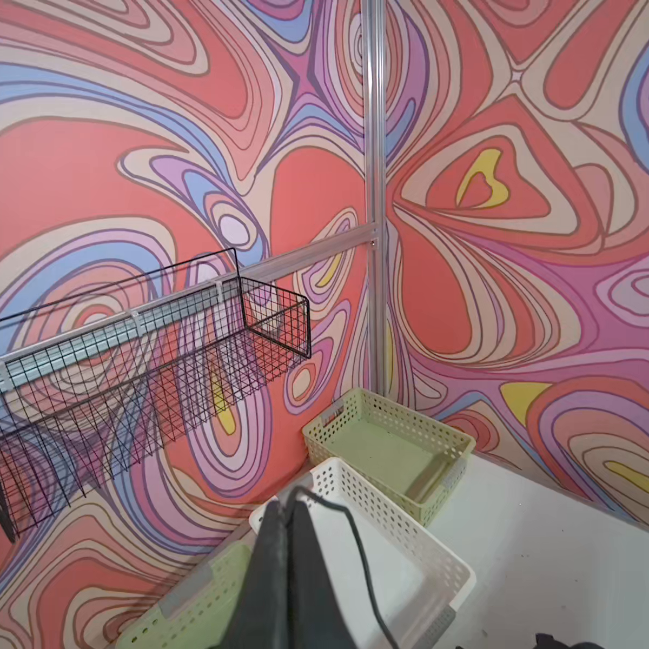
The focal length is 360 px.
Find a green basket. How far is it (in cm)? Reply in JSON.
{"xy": [404, 449], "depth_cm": 82.7}
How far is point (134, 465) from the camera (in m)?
0.566
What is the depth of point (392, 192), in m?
0.804
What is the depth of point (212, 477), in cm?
67.4
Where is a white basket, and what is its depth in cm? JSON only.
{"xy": [422, 580], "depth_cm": 57.8}
